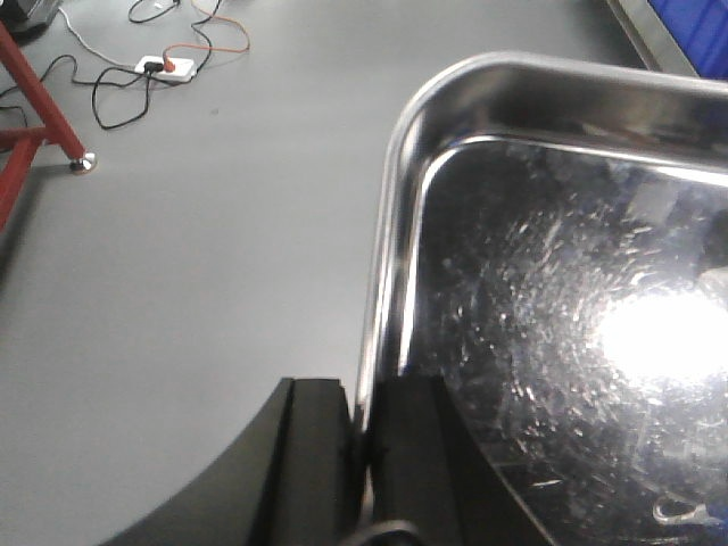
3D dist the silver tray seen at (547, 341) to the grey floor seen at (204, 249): 1.29 m
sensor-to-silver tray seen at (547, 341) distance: 0.19 m
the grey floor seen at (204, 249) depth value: 1.41 m
